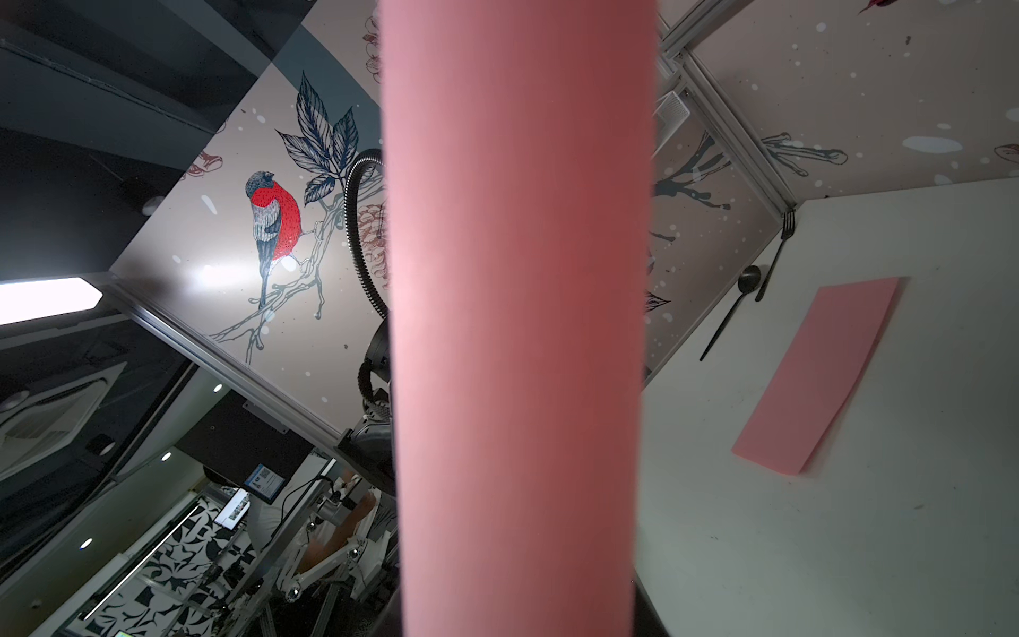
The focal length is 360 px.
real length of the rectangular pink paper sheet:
301 mm.
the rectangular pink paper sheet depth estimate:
502 mm.
